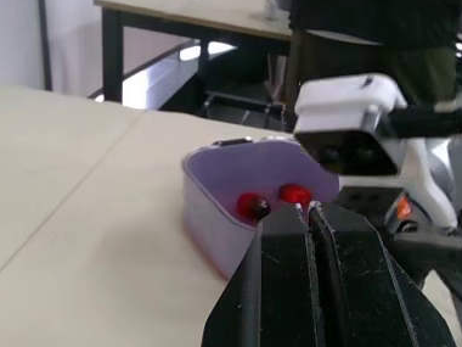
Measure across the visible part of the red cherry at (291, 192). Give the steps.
True size ≈ 3.9 cm
Edges: (278, 191), (311, 196)
Size in pixels = √((311 - 278)² + (196 - 191)²) = 33 px
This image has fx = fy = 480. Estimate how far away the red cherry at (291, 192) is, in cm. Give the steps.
Depth = focal length × true size / size in pixels = 480 × 3.9 / 33 = 56.7 cm
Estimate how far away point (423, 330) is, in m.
0.063
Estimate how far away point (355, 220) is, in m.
0.080
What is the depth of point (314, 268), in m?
0.069
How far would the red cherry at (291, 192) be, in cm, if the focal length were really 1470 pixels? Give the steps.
Depth = focal length × true size / size in pixels = 1470 × 3.9 / 33 = 173.7 cm
